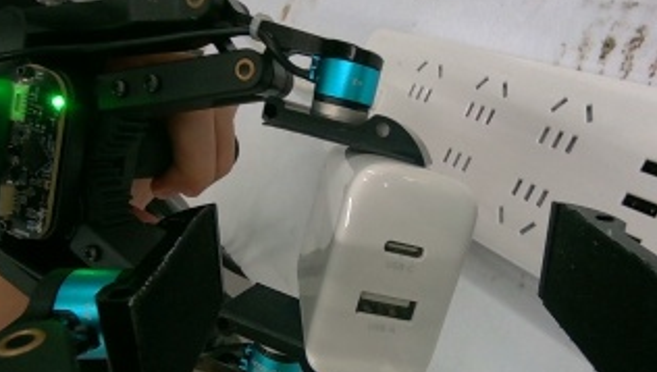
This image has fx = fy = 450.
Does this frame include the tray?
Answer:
no
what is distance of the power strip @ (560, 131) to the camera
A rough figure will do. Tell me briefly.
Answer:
19 cm from the camera.
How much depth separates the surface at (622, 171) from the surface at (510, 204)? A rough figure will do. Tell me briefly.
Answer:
About 3 cm.
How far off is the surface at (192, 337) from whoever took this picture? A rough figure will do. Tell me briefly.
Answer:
Somewhere near 9 cm.
